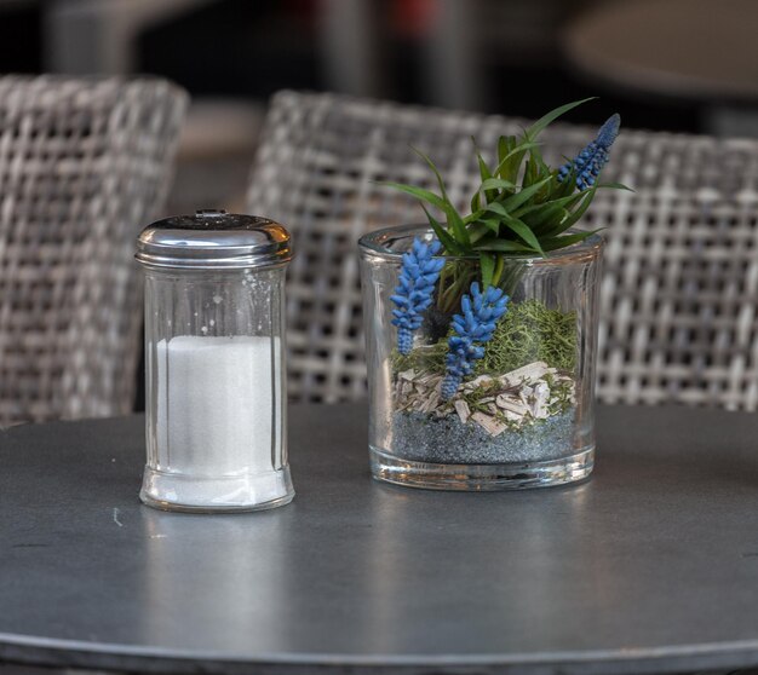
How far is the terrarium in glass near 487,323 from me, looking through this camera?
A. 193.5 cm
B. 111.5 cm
B
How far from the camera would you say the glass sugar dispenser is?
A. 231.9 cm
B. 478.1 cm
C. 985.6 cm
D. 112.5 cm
D
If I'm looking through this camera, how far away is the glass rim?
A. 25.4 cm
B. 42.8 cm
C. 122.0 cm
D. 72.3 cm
C
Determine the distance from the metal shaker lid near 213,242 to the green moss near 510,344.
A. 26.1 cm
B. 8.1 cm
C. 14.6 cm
C
